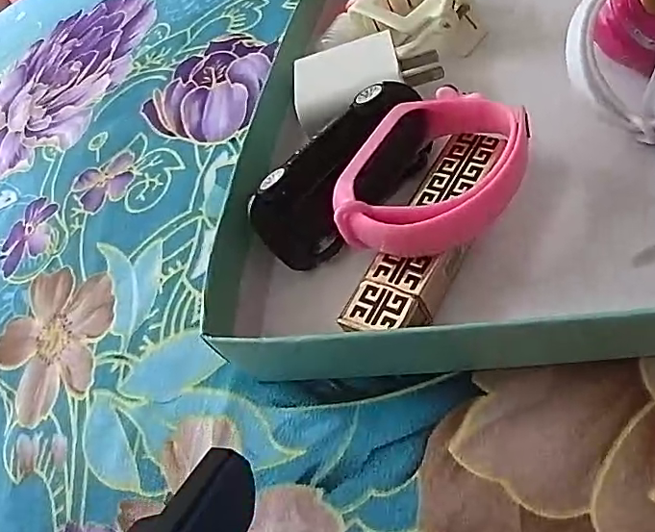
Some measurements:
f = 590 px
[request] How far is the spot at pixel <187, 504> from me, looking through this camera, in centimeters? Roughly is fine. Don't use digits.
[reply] Nine centimetres
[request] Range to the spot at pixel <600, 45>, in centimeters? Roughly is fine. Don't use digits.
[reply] Nineteen centimetres
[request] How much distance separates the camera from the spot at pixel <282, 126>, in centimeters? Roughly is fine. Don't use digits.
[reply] Twenty-four centimetres
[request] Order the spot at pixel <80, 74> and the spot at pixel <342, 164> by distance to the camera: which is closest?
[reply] The spot at pixel <342, 164>
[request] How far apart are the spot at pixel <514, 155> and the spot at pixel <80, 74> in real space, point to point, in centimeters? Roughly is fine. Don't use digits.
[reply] Thirty-four centimetres
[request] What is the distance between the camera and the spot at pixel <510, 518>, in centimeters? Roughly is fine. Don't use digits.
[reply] Fourteen centimetres
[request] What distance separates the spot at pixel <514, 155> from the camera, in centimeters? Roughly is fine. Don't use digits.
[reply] Sixteen centimetres
